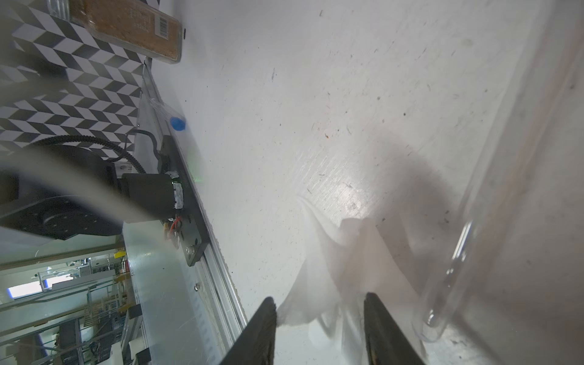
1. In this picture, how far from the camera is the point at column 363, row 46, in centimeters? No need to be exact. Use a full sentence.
The camera is separated from the point at column 363, row 46 by 12 centimeters.
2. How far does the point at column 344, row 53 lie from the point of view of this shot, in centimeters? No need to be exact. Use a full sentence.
Relative to the camera, the point at column 344, row 53 sits at a depth of 12 centimeters.
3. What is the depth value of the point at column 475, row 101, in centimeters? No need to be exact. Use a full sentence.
The distance between the lens and the point at column 475, row 101 is 9 centimeters.
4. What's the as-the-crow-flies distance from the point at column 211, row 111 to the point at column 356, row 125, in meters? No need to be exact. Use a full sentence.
The straight-line distance between the point at column 211, row 111 and the point at column 356, row 125 is 0.19 meters.
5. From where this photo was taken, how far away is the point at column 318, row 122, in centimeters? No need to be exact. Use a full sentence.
The point at column 318, row 122 is at a depth of 14 centimeters.
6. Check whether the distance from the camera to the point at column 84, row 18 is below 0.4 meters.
Yes.
